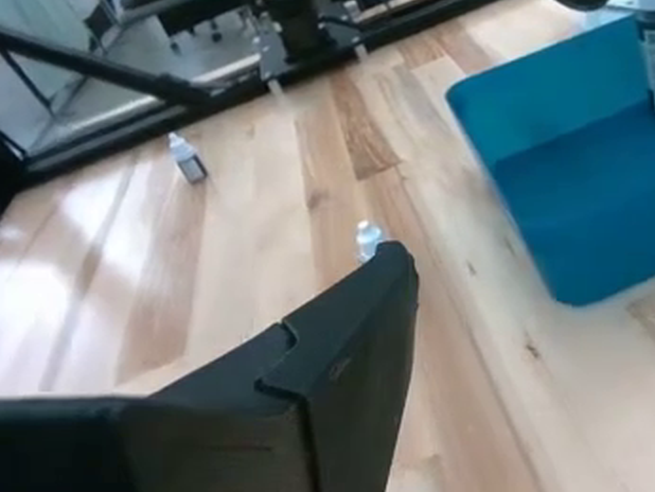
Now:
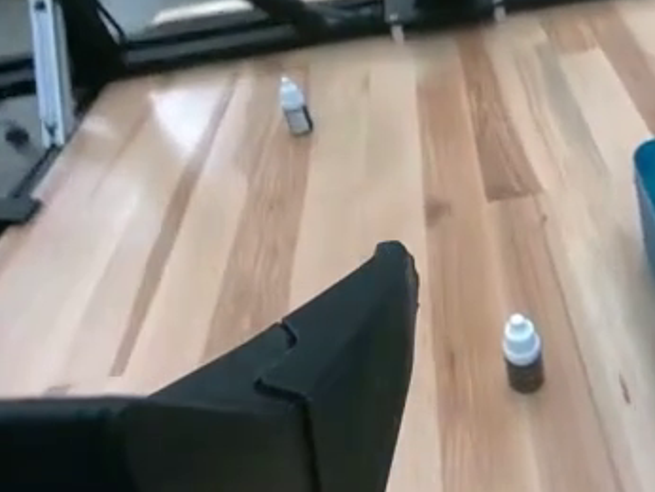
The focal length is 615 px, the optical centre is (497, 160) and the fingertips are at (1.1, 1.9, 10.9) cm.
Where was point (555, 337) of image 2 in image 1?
[416, 253]
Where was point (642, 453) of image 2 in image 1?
[490, 311]
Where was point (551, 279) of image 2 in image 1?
[412, 215]
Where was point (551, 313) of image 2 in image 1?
[412, 238]
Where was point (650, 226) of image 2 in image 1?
[471, 149]
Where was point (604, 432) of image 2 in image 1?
[456, 304]
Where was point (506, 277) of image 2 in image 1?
[375, 225]
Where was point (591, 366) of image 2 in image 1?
[443, 262]
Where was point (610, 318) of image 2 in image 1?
[459, 228]
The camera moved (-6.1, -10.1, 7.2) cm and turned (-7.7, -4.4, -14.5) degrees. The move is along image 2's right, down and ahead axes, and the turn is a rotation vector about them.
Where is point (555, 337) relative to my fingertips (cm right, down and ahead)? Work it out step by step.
Same point in image 1: (416, 253)
Lens distortion: small
With the camera's turn undone = (416, 253) rotated by (7.7, 4.4, 14.5) degrees = (454, 153)
Shift in y = 153 - 337 = -184 px
Pixels from centre = 153 - 160 = -7 px
Depth = (focal length * move down - pixels from centre * move ahead) / shift = (615 * (-10.1) - (-7) * 7.2) / (-184) = (-6211.5 - (-50.4)) / (-184) = -6161.1 / (-184) = 33.5 cm
Right of the camera = (x - centre x) * depth / focal length = (555 - 497) * 33.5 / 615 = 3.2 cm
Down from the camera = (y - centre y) * depth / focal length = (337 - 160) * 33.5 / 615 = 9.6 cm
From the fingertips = (right, down, depth) - fingertips = (3.2, 9.6, 33.5) - (1.1, 1.9, 10.9) = (2.1, 7.7, 22.6) cm
Would the fingertips close on that exact spot? no
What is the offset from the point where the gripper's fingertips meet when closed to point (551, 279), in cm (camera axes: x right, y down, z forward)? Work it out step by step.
Same point in image 1: (412, 215)
Lens distortion: small
With the camera's turn undone = (412, 215) rotated by (7.7, 4.4, 14.5) degrees = (459, 116)
Shift in y = 116 - 279 = -163 px
Pixels from centre = 116 - 160 = -44 px
Depth = (focal length * move down - pixels from centre * move ahead) / shift = (615 * (-10.1) - (-44) * 7.2) / (-163) = (-6211.5 - (-316.8)) / (-163) = -5894.7 / (-163) = 36.2 cm
Right of the camera = (x - centre x) * depth / focal length = (551 - 497) * 36.2 / 615 = 3.2 cm
Down from the camera = (y - centre y) * depth / focal length = (279 - 160) * 36.2 / 615 = 7.0 cm
From the fingertips = (right, down, depth) - fingertips = (3.2, 7.0, 36.2) - (1.1, 1.9, 10.9) = (2.1, 5.1, 25.3) cm
Would the fingertips close on that exact spot? no
